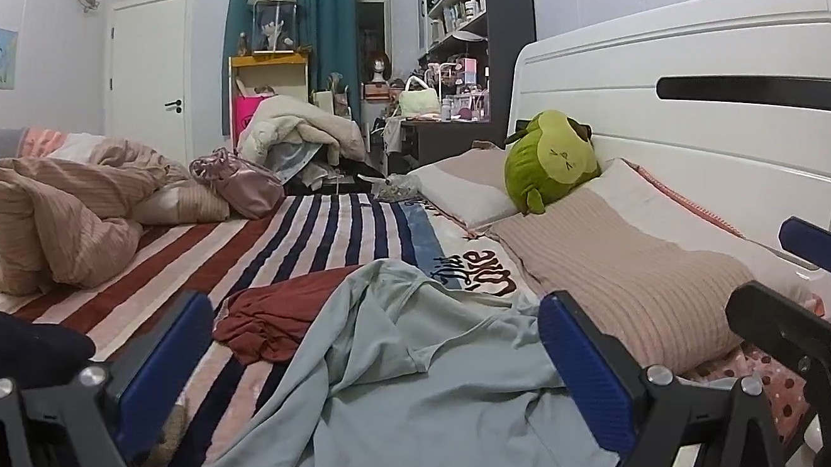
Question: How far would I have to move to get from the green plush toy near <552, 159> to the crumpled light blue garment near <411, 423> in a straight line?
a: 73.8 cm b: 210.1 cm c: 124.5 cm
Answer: a: 73.8 cm

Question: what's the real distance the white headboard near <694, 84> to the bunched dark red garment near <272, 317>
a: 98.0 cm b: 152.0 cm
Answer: a: 98.0 cm

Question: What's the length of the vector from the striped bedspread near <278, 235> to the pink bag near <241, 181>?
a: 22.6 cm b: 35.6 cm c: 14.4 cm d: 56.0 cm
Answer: a: 22.6 cm

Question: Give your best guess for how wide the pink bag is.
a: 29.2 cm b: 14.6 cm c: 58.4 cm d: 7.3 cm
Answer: b: 14.6 cm

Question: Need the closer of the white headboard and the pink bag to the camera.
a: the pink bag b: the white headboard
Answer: b: the white headboard

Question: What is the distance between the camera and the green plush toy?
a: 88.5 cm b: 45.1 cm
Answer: a: 88.5 cm

